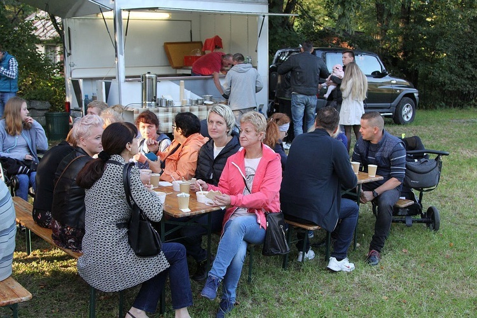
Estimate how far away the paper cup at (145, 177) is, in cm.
365.5
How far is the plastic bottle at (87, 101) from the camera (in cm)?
910.9
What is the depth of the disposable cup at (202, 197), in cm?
367.4
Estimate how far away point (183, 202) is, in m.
3.43
